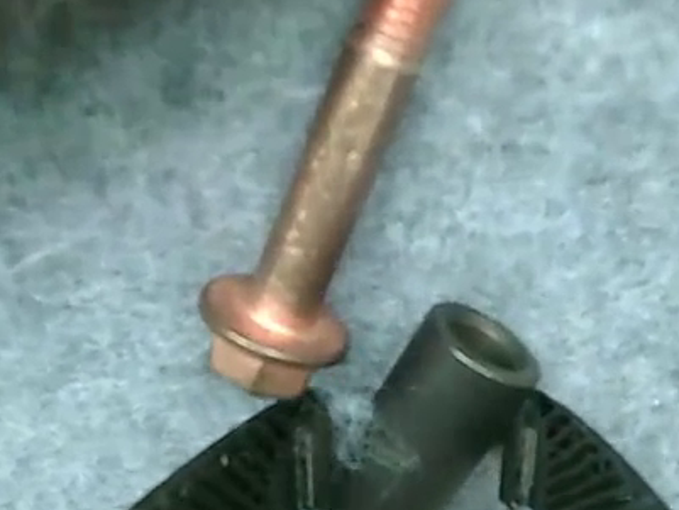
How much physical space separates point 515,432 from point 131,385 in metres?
0.057

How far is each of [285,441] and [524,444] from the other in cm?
3.4

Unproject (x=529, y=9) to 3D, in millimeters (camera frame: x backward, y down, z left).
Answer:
(-90, -29, -23)

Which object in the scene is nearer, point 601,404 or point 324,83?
point 324,83

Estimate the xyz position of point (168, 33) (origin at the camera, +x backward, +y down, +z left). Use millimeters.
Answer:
(-93, -26, 20)

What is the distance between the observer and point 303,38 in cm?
9.3

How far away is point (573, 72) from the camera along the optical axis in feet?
0.307

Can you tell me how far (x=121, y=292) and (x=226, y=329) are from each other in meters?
0.021

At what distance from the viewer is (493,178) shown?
0.100 meters

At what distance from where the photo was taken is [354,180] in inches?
3.59

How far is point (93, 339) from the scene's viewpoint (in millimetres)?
112

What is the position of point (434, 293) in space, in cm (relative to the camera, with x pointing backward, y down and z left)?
(-10.8, 0.6, -1.3)

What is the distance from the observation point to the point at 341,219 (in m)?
0.094

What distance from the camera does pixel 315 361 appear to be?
0.316ft

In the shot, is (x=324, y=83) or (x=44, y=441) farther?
(x=44, y=441)

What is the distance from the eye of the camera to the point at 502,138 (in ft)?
0.320

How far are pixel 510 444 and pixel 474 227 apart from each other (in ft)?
0.105

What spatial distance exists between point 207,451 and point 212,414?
0.010 metres

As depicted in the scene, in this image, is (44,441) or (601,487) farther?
(44,441)

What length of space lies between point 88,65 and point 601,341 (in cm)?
7.9

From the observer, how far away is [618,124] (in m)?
0.096
